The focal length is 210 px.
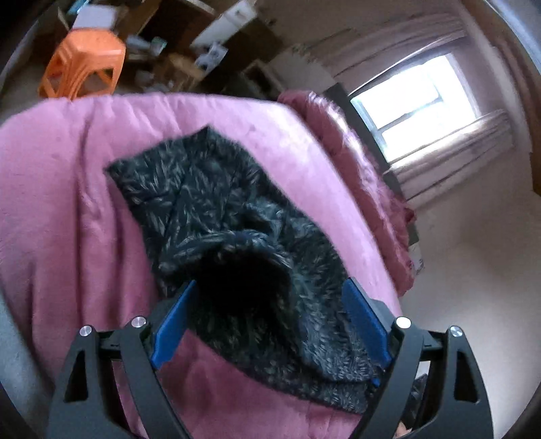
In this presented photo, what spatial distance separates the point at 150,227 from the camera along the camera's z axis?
0.111 meters

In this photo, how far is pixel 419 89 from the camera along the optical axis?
1.316 metres

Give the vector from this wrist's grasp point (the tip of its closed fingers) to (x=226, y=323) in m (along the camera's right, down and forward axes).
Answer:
(-0.029, 0.032, 0.000)

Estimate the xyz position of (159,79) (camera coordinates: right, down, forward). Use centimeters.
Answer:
(-56.6, -76.7, 76.6)

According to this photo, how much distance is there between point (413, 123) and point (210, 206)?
2.292 metres

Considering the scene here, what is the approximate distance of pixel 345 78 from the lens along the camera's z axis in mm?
1398

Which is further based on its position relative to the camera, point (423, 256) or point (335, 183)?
point (423, 256)

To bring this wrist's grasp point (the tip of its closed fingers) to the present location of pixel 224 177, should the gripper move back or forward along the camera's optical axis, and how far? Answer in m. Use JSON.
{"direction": "forward", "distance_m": 0.047}

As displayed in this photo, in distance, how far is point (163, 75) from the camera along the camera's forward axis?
0.759 metres

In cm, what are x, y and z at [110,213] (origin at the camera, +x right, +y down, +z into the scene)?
(-9.5, -0.8, 9.8)

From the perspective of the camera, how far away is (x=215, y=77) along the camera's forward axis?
1.396 meters

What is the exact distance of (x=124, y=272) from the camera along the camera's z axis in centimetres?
9.3

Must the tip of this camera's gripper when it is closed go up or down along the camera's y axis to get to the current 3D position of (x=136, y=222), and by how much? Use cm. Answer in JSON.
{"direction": "up", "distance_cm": 3.8}

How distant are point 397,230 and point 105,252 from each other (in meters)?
1.838

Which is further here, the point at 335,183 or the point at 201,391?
the point at 335,183

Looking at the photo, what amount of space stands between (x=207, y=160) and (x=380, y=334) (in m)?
0.177

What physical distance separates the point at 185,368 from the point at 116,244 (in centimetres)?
8.4

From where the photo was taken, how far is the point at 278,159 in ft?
1.200

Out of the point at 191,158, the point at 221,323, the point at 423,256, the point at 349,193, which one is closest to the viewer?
the point at 221,323

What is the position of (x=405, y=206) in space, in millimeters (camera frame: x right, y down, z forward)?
(1269, -188, 1622)

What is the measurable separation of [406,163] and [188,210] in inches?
84.43

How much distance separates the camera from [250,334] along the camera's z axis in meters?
0.138

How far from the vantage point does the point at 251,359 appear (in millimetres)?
129

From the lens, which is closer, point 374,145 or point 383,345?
point 383,345

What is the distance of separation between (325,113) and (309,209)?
0.834 meters

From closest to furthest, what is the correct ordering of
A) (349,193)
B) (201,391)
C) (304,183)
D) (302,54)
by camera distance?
(201,391), (304,183), (349,193), (302,54)

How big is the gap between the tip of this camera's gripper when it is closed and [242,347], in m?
0.054
